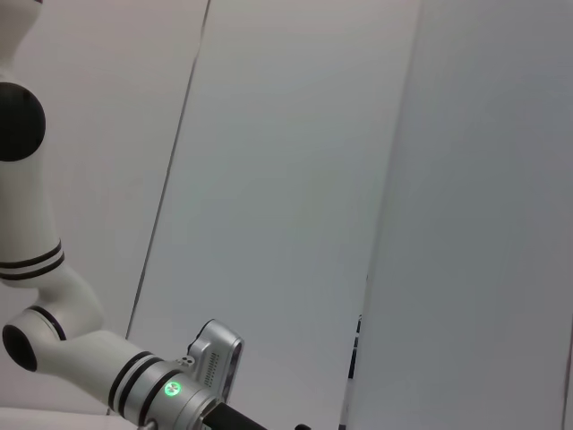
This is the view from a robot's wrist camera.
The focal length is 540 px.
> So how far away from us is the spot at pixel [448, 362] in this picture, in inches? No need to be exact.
About 34 in
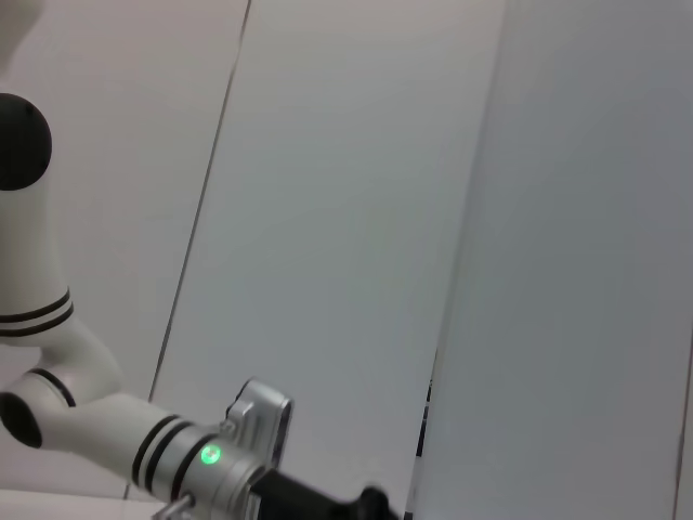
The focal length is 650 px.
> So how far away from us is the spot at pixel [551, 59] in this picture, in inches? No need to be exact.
About 38 in
